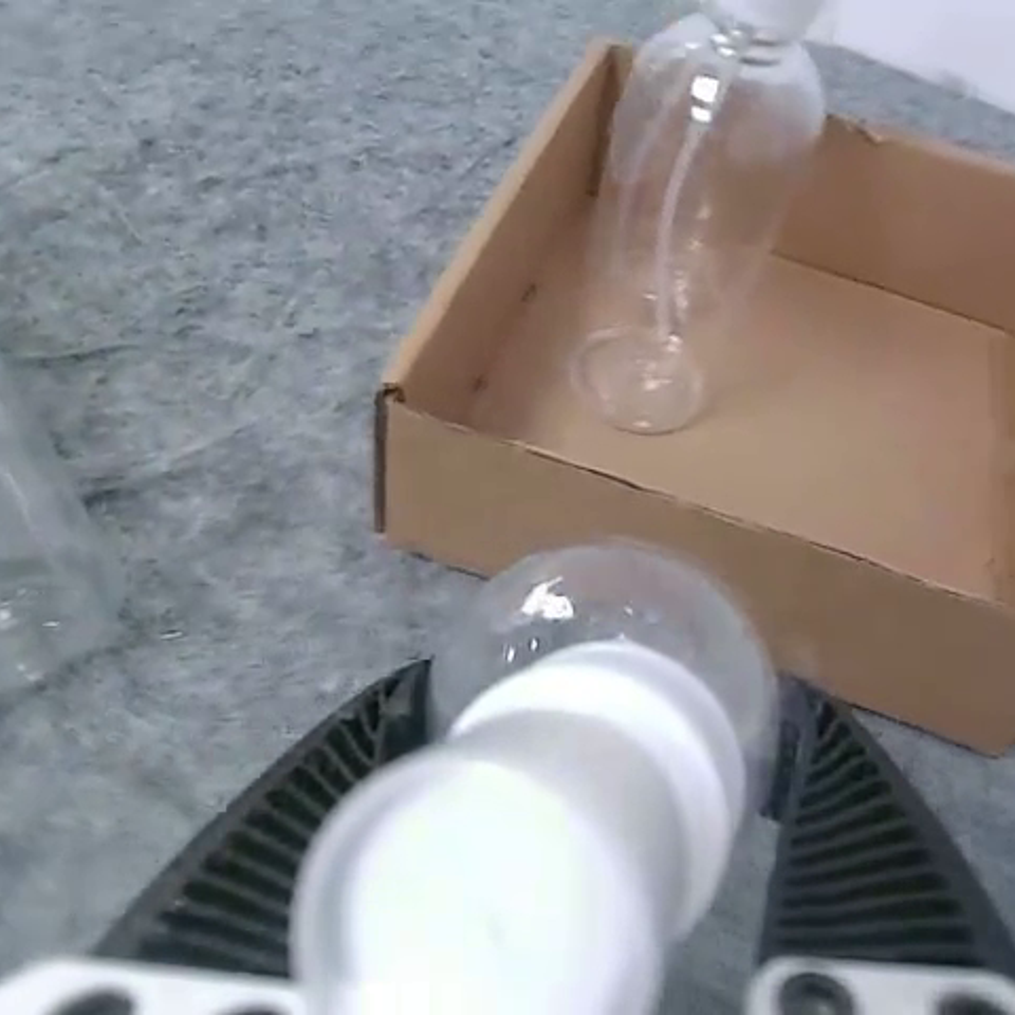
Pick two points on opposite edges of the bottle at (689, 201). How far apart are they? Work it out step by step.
True size ≈ 4.4 cm
Edges: (606, 170), (776, 235)
Apparent size = √((776 − 606)² + (235 − 170)²) = 182 px
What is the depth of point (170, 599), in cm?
20.7
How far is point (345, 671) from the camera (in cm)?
20.4
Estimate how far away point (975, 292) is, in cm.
30.2
